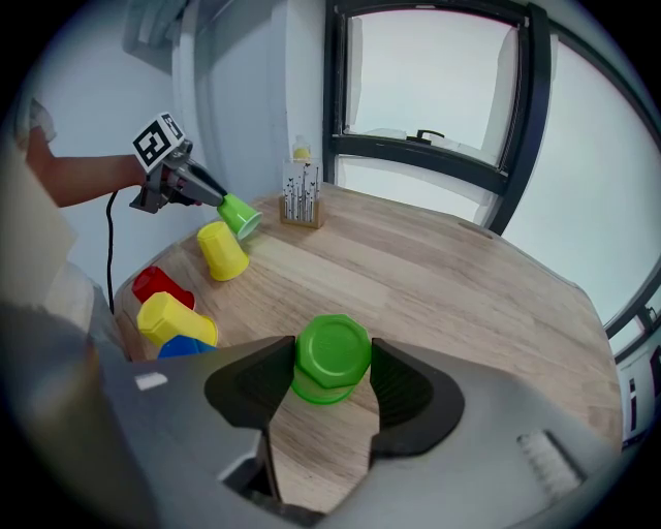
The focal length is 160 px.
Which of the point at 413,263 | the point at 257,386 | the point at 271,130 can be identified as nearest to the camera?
the point at 257,386

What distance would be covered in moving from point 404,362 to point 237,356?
0.243 ft

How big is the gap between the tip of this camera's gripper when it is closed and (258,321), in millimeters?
115

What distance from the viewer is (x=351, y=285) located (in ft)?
0.74

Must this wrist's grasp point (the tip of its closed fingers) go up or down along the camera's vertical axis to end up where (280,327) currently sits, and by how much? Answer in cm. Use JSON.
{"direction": "down", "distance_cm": 2.7}

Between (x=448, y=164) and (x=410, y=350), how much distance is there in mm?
790

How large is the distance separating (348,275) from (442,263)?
186 mm

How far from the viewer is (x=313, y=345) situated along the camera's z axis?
0.297ft

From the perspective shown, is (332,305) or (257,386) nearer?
(257,386)

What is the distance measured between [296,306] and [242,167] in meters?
1.01

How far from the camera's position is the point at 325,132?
2.203 ft

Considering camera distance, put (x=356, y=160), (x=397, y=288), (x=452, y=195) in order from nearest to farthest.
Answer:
(x=397, y=288), (x=452, y=195), (x=356, y=160)

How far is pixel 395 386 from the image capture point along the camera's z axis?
2.44 inches

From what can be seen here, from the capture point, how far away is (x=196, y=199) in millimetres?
201

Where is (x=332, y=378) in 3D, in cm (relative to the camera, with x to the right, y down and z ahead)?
(-0.1, 6.9, 7.9)

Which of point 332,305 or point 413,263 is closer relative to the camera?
point 332,305

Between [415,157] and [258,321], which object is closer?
[258,321]

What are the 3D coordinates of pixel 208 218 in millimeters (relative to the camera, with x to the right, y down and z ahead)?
(-940, -321, 965)

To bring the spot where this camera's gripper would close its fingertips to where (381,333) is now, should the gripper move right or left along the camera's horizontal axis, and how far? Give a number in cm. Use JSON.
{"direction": "right", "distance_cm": 6.5}

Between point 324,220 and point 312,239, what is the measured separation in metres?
0.08

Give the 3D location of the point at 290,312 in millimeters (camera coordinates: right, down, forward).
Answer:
(-54, 66, 190)

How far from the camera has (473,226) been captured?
38.7cm

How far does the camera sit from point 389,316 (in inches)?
7.36

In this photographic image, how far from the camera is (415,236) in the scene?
12.82 inches

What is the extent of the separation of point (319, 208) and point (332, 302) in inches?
8.03

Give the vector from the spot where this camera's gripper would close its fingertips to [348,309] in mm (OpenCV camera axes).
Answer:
(27, 9, 89)

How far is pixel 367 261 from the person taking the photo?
261 mm
